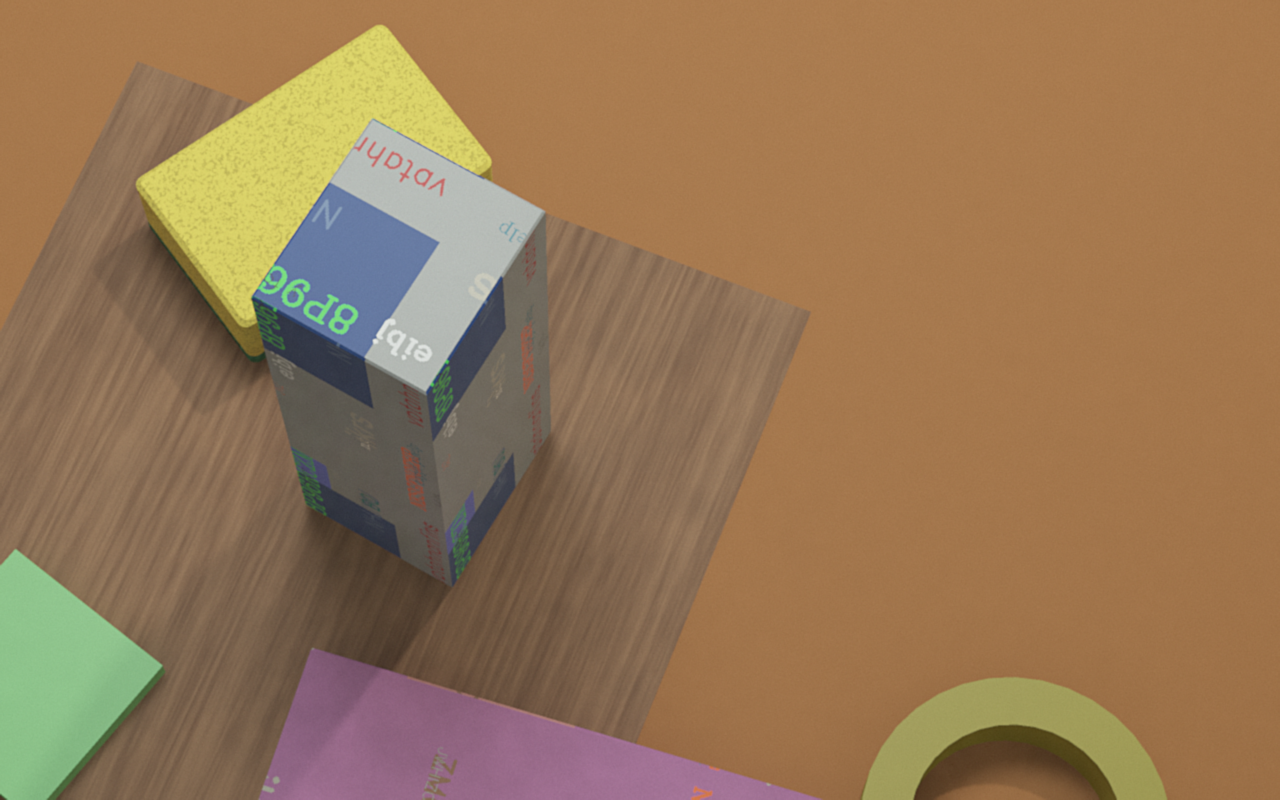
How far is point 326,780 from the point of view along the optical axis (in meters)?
1.09

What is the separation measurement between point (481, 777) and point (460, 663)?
5.0cm

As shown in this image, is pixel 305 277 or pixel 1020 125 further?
pixel 1020 125

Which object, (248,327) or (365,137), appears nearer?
(365,137)

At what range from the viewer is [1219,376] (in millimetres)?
1169

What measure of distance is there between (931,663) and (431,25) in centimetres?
32.3

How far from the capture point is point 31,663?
111.2 centimetres

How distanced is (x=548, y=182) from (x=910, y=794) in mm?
282

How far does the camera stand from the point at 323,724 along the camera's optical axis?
1098mm

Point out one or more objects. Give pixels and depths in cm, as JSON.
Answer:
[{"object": "box", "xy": [411, 349], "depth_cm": 94.5}]

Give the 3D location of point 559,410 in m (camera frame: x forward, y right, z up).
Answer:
(1.159, -0.031, -0.004)

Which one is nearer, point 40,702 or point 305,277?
point 305,277

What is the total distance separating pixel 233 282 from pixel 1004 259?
29.7 cm

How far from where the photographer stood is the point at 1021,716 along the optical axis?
1097 millimetres

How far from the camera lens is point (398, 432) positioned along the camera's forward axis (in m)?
0.99

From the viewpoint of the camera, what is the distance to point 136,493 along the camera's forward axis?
45.05 inches

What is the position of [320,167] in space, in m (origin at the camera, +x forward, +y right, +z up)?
(1.149, -0.120, 0.087)

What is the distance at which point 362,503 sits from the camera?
3.599ft
